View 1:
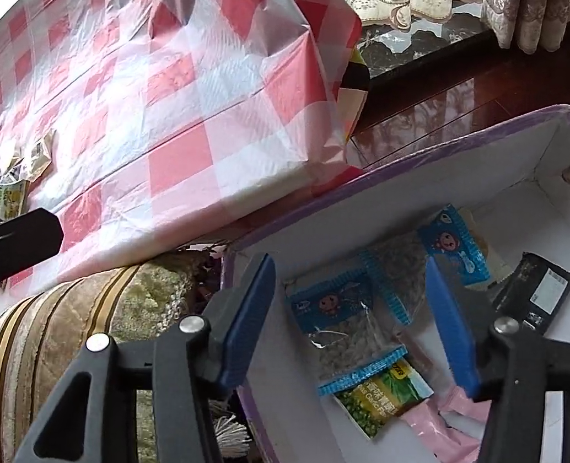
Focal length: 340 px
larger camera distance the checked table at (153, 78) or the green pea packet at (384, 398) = the checked table
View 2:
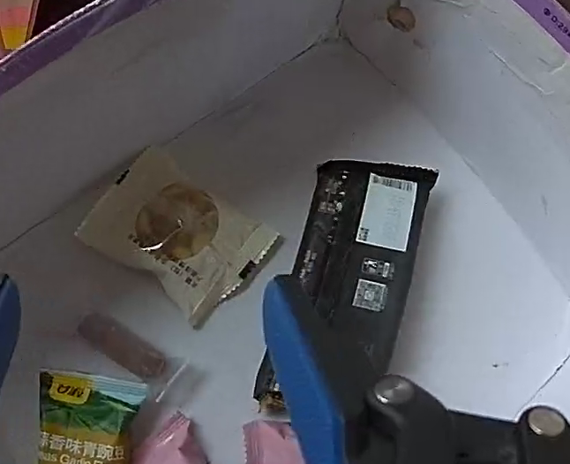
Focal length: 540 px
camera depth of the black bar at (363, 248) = 267 millimeters
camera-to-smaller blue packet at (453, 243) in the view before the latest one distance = 258 millimeters
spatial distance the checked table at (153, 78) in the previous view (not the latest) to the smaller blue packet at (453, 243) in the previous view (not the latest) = 336 millimeters
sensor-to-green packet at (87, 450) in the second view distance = 224 millimeters
